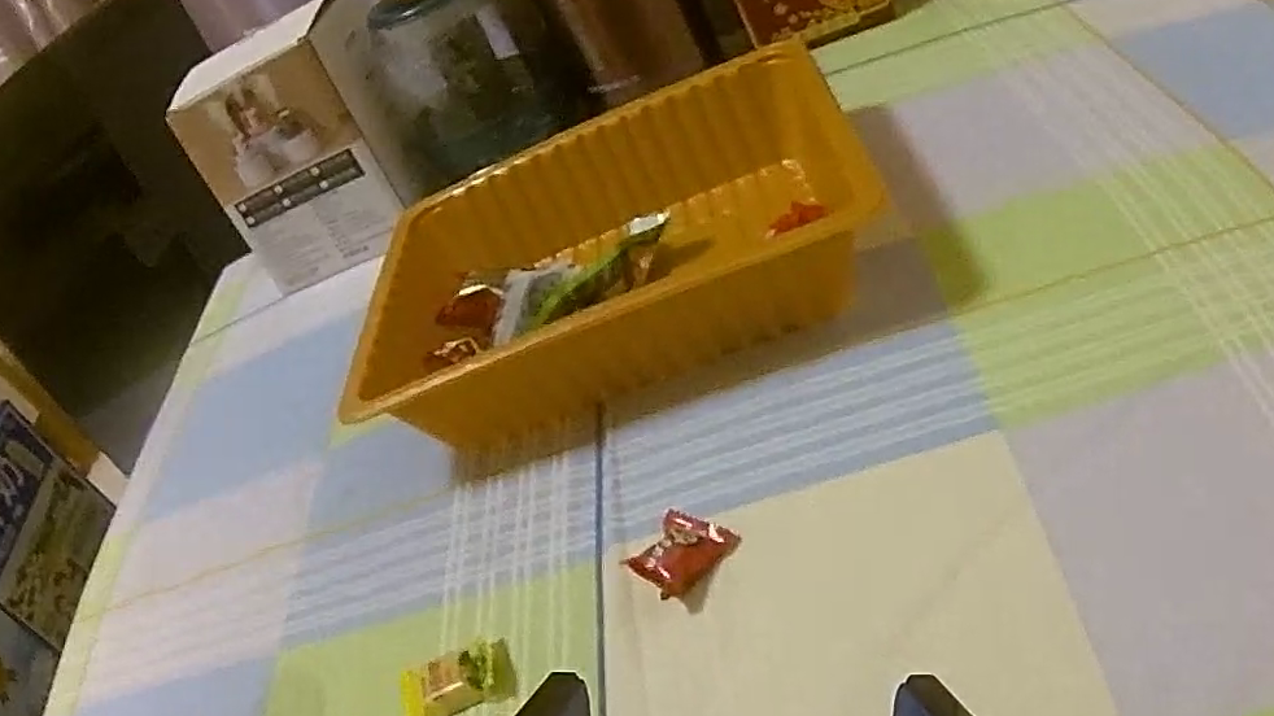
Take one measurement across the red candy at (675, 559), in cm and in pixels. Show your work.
Real size ~ 3.3 cm
Edges: (654, 585), (708, 521)
Apparent size = sqrt((708 - 654)**2 + (585 - 521)**2) = 84 px
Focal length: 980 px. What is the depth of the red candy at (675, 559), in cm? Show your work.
Depth = focal length * real size / apparent size = 980 * 3.3 / 84 = 38.5 cm
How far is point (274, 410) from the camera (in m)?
0.59
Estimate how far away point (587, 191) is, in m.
0.57
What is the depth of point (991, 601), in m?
0.32
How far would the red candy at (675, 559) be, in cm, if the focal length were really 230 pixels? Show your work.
Depth = focal length * real size / apparent size = 230 * 3.3 / 84 = 9.0 cm
